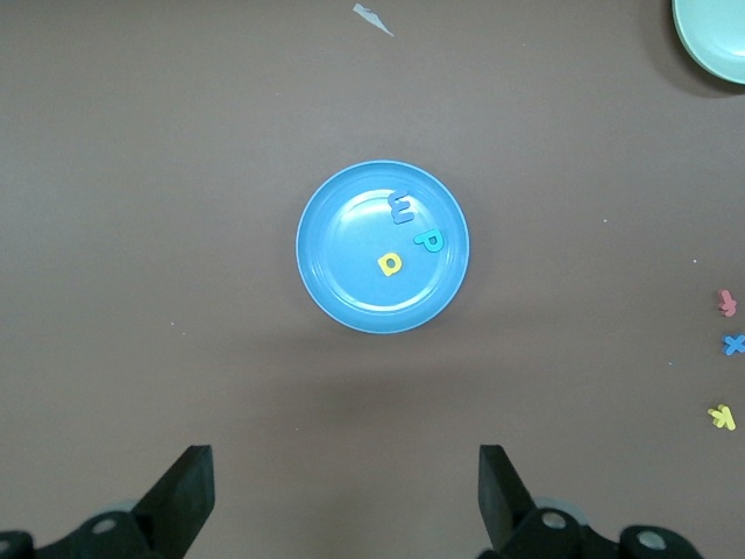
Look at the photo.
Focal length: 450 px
How much up or down, in gripper terms, separates the jaws' aim from the blue plate located at (x=381, y=247) (centimetres)?
7.3 cm up
Moving forward 20 cm along where it's aimed, does the hand stay short of the blue plate located at (x=381, y=247)?
yes
Compared with the jaws, is the blue plate located at (x=381, y=247) on the left or the right?
right
